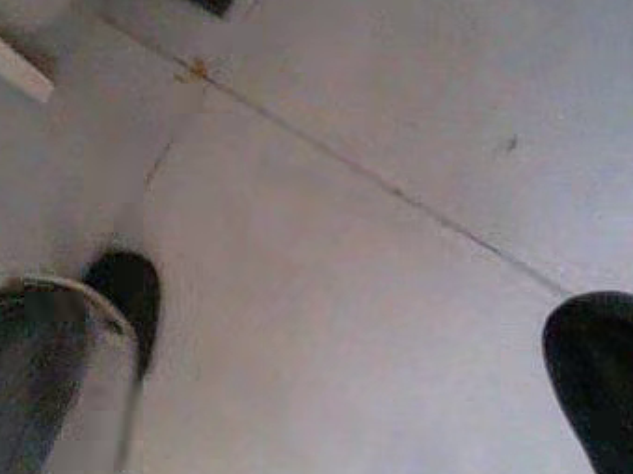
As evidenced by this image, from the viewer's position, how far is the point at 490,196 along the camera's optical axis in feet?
2.159

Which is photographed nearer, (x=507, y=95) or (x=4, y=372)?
(x=4, y=372)

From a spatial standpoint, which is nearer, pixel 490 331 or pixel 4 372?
pixel 4 372

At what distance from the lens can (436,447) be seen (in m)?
0.665

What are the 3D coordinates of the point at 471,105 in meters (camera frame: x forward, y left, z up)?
(0.652, -0.132, 0.113)

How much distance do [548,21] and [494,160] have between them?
12.9 centimetres

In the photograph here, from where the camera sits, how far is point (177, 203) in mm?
628

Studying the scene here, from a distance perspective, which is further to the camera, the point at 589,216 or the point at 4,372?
the point at 589,216

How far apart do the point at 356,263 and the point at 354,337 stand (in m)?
0.064

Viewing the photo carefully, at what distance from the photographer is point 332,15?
63.6cm

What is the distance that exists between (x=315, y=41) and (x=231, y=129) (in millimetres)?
103

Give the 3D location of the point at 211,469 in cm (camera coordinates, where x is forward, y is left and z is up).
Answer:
(64.3, 9.1, -20.0)

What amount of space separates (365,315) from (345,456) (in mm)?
124

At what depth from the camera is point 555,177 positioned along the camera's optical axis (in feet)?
2.175

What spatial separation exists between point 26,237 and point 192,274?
0.466 feet

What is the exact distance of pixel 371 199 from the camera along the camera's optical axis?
25.45 inches

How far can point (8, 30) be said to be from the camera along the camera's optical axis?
0.504m

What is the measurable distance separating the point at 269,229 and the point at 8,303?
55.1 cm

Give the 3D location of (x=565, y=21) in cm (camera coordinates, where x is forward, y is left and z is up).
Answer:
(65.8, -21.3, 18.6)

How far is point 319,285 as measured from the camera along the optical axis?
0.645m

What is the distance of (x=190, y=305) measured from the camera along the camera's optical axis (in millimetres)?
633
